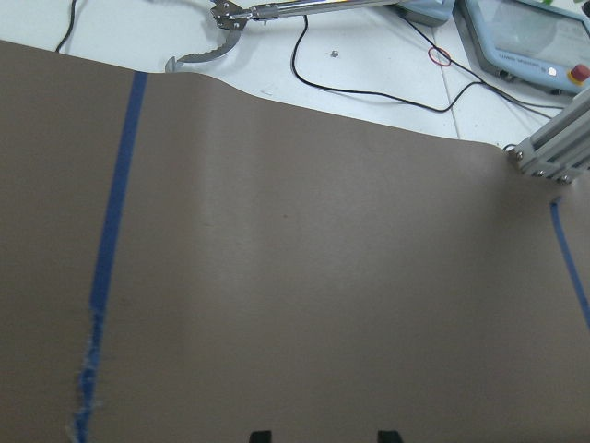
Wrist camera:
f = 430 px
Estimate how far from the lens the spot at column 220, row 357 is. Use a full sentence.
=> The spot at column 220, row 357 appears at a camera distance of 26.7 centimeters.
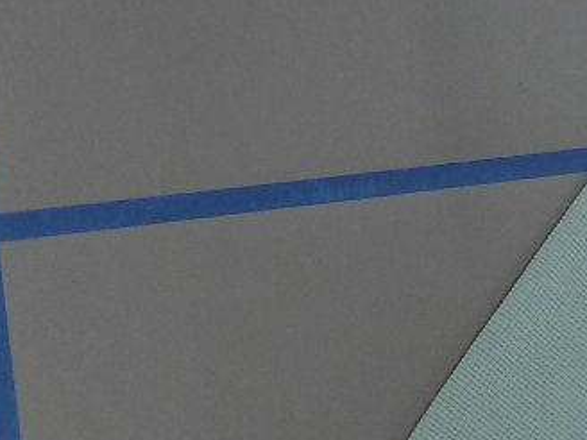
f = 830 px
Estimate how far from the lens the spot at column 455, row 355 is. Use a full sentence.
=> The spot at column 455, row 355 appears at a camera distance of 31.3 centimeters.
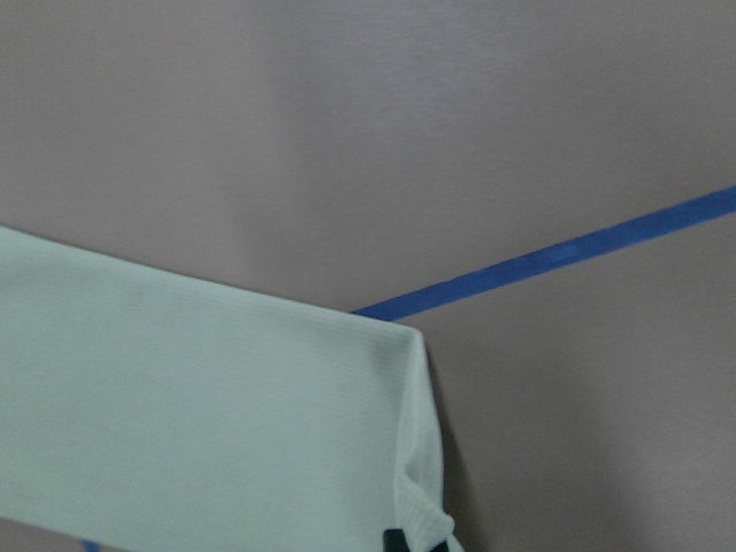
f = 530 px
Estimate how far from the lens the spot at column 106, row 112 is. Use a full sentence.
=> The spot at column 106, row 112 appears at a camera distance of 27.4 centimeters.
